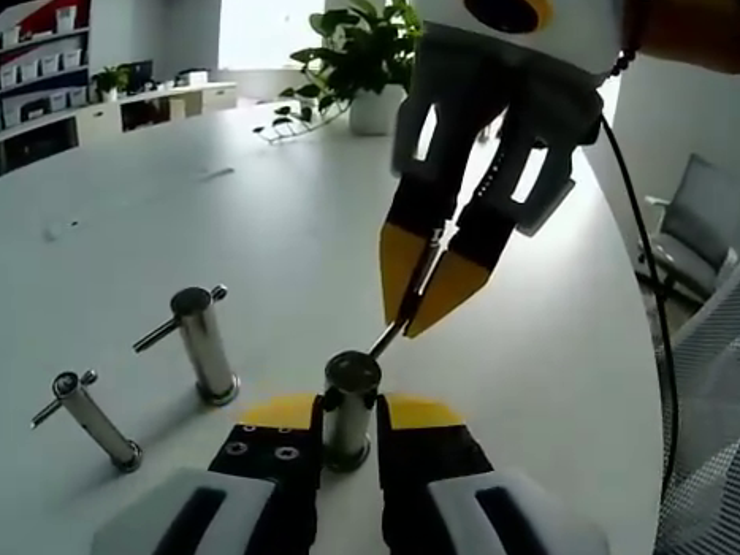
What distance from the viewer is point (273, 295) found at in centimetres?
24.1

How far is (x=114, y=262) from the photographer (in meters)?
0.242

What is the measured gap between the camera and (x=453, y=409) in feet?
0.579

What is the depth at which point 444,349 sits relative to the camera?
21.5cm

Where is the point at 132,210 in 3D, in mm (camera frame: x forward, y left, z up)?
(327, 288, 77)

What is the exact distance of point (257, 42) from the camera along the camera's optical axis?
2895 millimetres

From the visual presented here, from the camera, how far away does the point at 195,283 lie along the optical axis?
0.239m

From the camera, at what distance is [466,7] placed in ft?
0.228

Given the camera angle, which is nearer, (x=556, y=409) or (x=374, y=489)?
(x=374, y=489)

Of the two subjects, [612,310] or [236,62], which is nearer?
[612,310]

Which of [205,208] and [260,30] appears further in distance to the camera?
[260,30]

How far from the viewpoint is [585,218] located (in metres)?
0.466

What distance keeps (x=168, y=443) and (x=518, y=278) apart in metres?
0.301

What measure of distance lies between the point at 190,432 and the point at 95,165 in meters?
0.624

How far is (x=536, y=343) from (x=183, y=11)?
5583 millimetres

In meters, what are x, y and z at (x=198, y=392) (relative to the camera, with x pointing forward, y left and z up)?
(0.162, 0.093, -0.066)

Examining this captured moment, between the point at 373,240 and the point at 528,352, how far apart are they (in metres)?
0.178

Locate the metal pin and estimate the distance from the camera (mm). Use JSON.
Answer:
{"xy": [349, 386], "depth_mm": 112}
